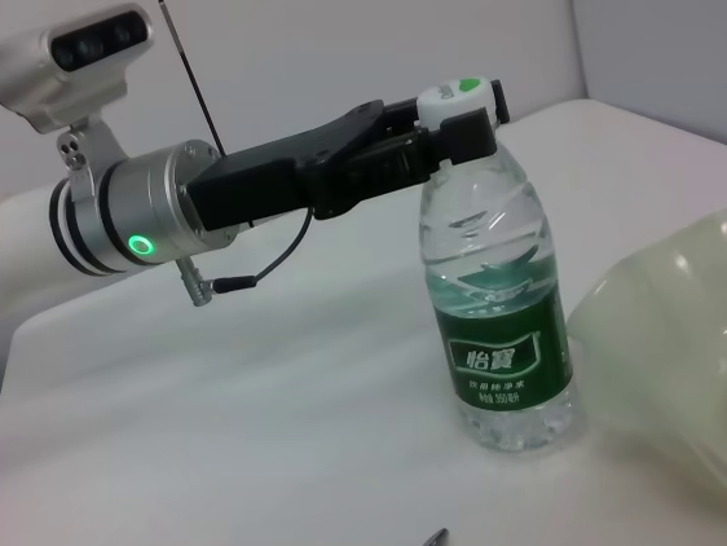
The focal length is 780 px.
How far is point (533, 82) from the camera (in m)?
0.775
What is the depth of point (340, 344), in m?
0.535
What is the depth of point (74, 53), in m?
0.358
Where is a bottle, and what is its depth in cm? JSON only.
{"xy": [487, 246], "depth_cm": 33.7}
